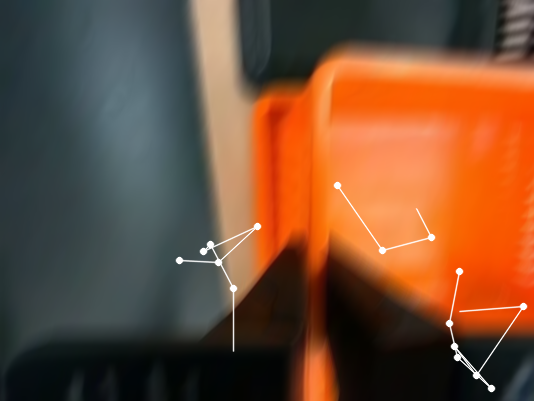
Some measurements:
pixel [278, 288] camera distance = 3.0 inches
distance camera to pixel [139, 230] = 13.3 inches
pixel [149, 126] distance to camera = 12.6 inches
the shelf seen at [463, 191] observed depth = 7.6 inches
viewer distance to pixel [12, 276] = 13.0 inches
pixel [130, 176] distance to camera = 12.8 inches
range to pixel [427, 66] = 3.7 inches
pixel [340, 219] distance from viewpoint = 7.4 inches
